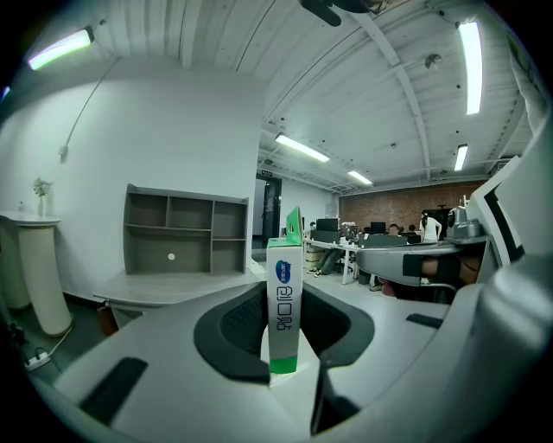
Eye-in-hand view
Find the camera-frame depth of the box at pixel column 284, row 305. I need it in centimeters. 8.8 centimeters.
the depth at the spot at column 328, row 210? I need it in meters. 5.421 meters.
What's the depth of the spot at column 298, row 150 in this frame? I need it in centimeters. 288.1 centimeters.
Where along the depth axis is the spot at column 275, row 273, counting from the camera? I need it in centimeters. 9.0 centimeters.
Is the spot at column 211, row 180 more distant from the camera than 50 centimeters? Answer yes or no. Yes.
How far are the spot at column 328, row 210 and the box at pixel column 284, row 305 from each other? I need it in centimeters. 582.0 centimeters.
